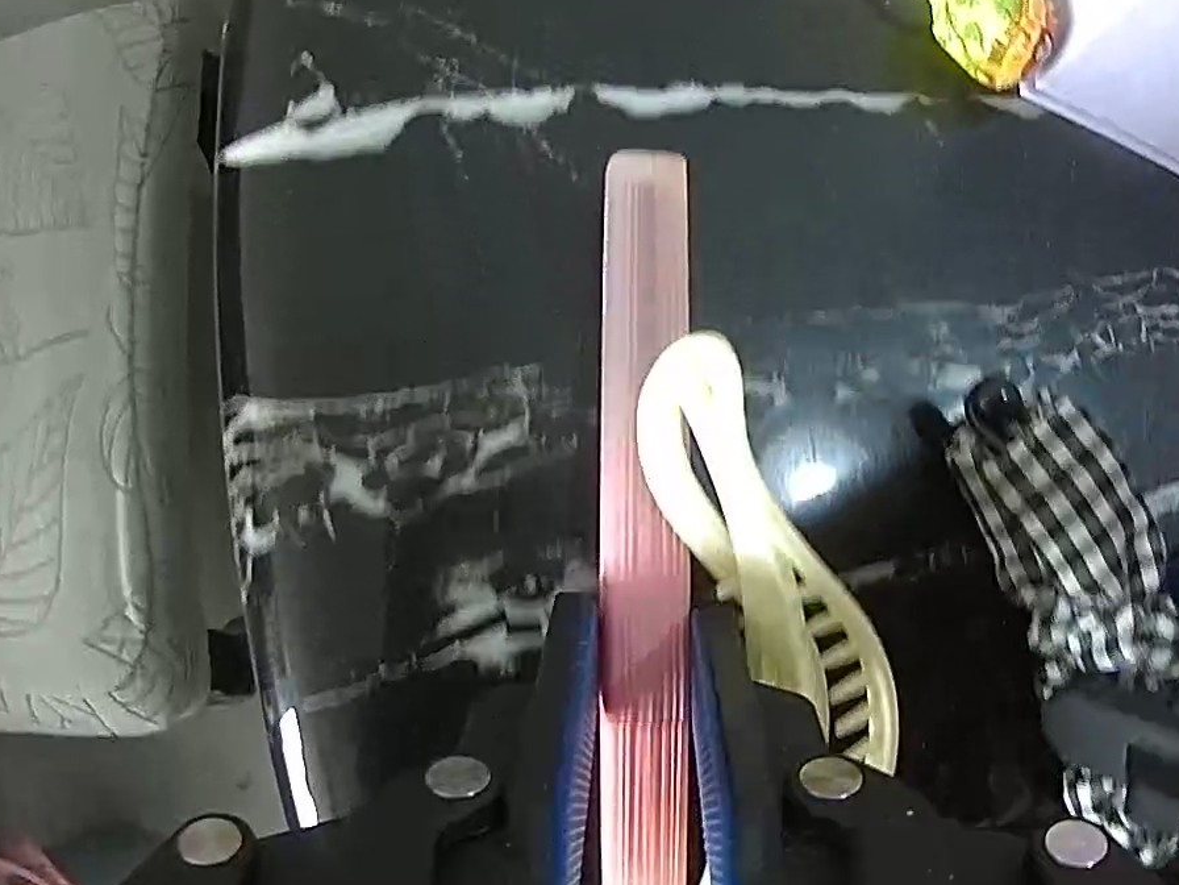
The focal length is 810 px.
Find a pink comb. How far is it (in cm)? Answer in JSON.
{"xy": [641, 772], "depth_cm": 11.6}
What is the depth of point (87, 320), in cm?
39.3
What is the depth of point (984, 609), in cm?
14.0
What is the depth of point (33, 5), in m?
0.465
